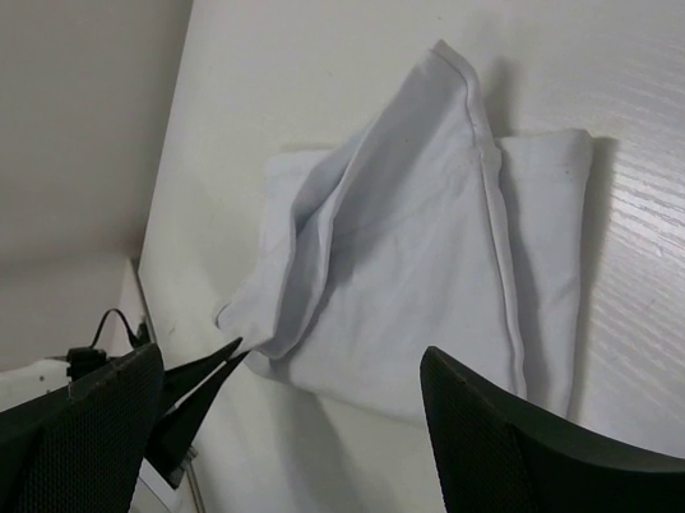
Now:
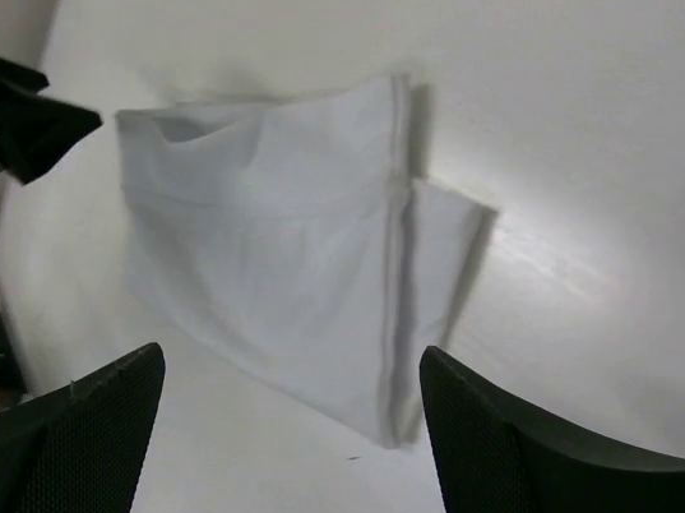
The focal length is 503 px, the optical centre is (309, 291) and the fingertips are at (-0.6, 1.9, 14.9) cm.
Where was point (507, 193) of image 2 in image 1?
[619, 119]
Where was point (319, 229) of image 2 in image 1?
[412, 229]
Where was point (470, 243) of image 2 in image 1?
[584, 182]
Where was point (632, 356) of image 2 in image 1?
out of view
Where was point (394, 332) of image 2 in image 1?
[515, 313]
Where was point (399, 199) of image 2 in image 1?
[490, 162]
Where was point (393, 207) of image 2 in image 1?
[484, 172]
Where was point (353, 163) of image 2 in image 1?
[432, 146]
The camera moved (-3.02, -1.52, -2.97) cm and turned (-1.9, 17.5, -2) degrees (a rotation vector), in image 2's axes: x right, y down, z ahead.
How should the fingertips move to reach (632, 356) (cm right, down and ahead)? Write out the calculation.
Match in image 1: out of view, so can't triangulate
Depth: about 20.8 cm
Right of the camera = (x - centre x) * depth / focal length = (632 - 309) * 20.8 / 503 = 13.4 cm
Down from the camera = (y - centre y) * depth / focal length = (356 - 291) * 20.8 / 503 = 2.7 cm
From the fingertips = (right, down, depth) - fingertips = (13.4, 2.7, 20.8) - (-0.6, 1.9, 14.9) = (14.0, 0.8, 5.9) cm
Between the fingers? no
